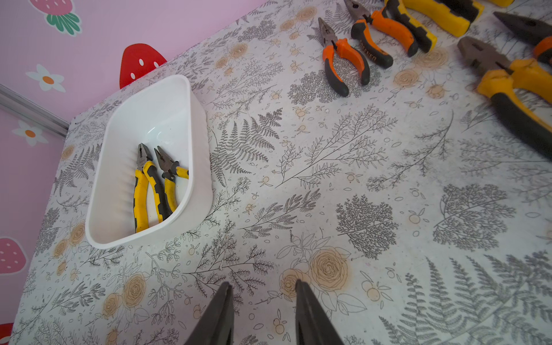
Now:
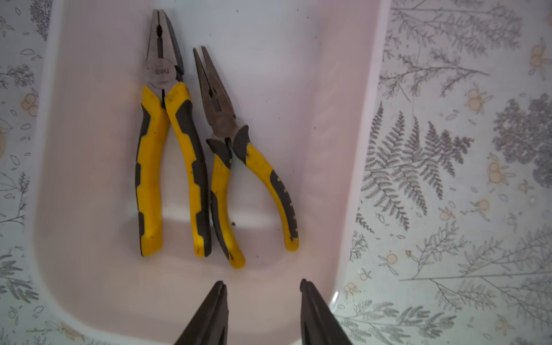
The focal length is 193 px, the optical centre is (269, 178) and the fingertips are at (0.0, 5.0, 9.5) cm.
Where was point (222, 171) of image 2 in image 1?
[168, 183]
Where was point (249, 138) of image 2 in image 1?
[179, 164]
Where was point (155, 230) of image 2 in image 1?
[142, 224]
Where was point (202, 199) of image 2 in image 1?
[160, 198]
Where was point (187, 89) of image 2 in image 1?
[151, 162]
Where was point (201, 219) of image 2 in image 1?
[161, 206]
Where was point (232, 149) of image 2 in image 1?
[172, 172]
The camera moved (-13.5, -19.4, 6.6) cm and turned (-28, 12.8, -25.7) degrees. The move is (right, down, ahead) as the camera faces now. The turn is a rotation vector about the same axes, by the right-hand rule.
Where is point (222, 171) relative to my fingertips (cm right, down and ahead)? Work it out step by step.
Match in image 1: (168, 183)
Lens distortion: small
With the camera's turn undone = (168, 183) rotated by (28, -12.8, 25.7) degrees = (113, -3)
Disparity in y = -3 - 171 = -174 px
Pixels from centre = -3 - 178 = -181 px
Depth = (focal length * move down - pixels from centre * move ahead) / disparity = (193 * (-19.4) - (-181) * 6.6) / (-174) = (-3744.2 - (-1194.6)) / (-174) = -2549.6 / (-174) = 14.7 cm
Right of the camera = (x - centre x) * depth / focal length = (222 - 269) * 14.7 / 193 = -3.6 cm
Down from the camera = (y - centre y) * depth / focal length = (171 - 178) * 14.7 / 193 = -0.5 cm
Offset = (right, down, depth) - fingertips = (-3.6, -0.5, 14.7) - (0.0, 5.0, 9.5) = (-3.6, -5.5, 5.2) cm
Between the fingers? no
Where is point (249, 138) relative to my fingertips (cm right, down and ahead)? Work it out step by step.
Match in image 1: (179, 164)
Lens distortion: small
With the camera's turn undone = (179, 164) rotated by (28, -12.8, 25.7) degrees = (135, -25)
Disparity in y = -25 - 138 = -163 px
Pixels from centre = -25 - 178 = -203 px
Depth = (focal length * move down - pixels from centre * move ahead) / disparity = (193 * (-19.4) - (-203) * 6.6) / (-163) = (-3744.2 - (-1339.8)) / (-163) = -2404.4 / (-163) = 14.8 cm
Right of the camera ~ -1.6 cm
Down from the camera ~ -2.9 cm
Offset = (right, down, depth) - fingertips = (-1.6, -2.9, 14.8) - (0.0, 5.0, 9.5) = (-1.6, -7.9, 5.3) cm
Between the fingers? no
